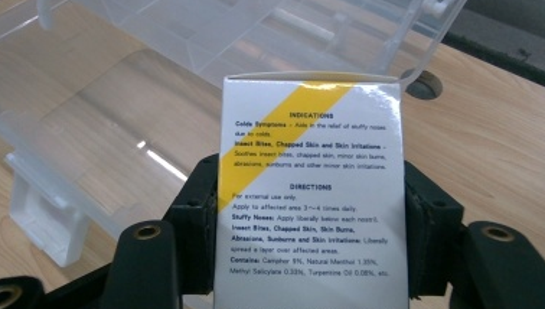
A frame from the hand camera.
What's the distance between the surface at (163, 179) and the small white medicine carton @ (313, 199) in cm? about 25.3 cm
Looking at this photo, what's the depth of the small white medicine carton @ (313, 199) in cm? about 8.0 cm
Along the viewing direction, how far away is the surface at (449, 231) in cm? about 7.1 cm
What's the 3D distance the surface at (519, 116) to the surface at (457, 124) in cm? about 7.6 cm
What is the distance between the camera and the surface at (75, 32) in cm? about 41.2 cm
Using depth, how far is the surface at (449, 231) from the surface at (251, 260) in cm? about 4.6 cm
Give me the depth of the surface at (519, 116). Report lengths in cm. about 35.0 cm
